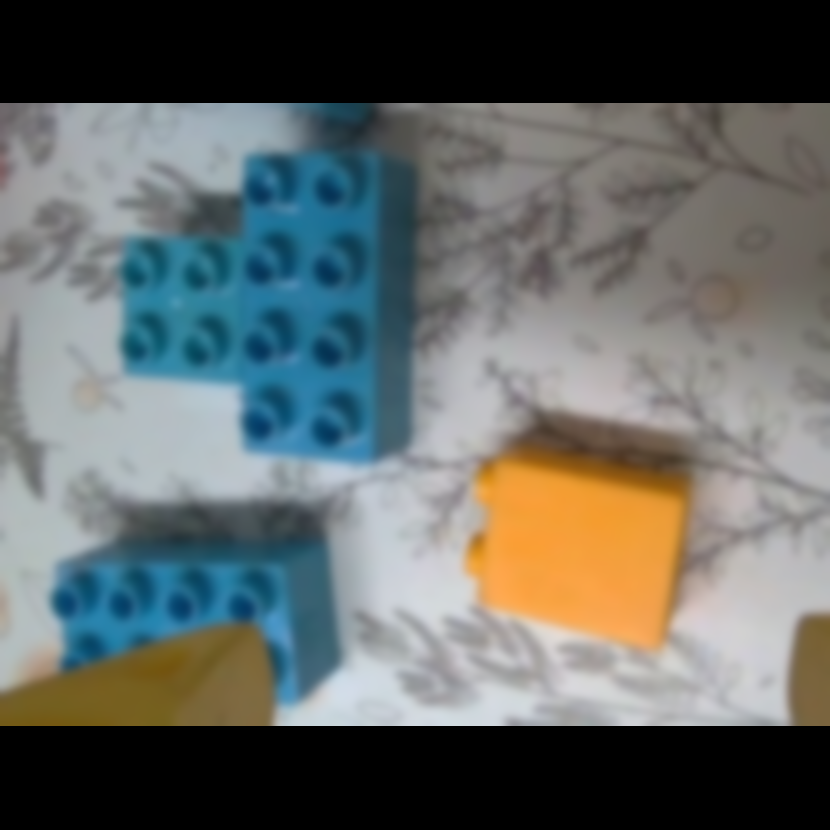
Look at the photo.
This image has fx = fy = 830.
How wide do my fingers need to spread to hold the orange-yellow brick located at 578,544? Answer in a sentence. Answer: To fit around the orange-yellow brick located at 578,544, the fingers should spread 3.9 cm.
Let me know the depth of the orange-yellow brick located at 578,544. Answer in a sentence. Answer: Measured from the camera, the orange-yellow brick located at 578,544 is 16.1 cm away.
